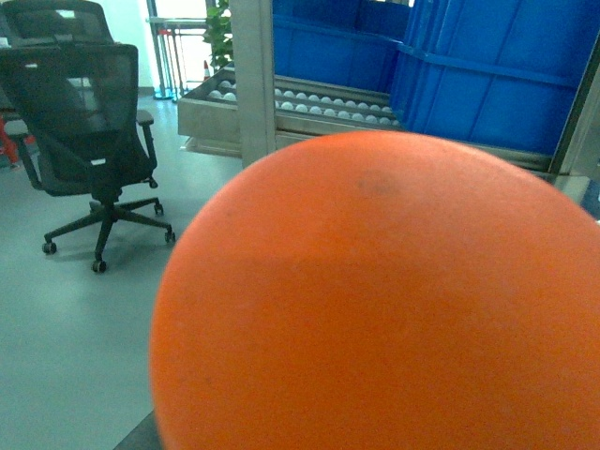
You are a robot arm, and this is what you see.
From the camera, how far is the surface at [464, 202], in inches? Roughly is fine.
3in
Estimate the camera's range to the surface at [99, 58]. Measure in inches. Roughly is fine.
58in
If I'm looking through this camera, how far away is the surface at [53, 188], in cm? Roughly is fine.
164cm
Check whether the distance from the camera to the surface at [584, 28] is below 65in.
yes
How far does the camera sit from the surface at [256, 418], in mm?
53mm
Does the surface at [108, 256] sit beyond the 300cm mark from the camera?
no
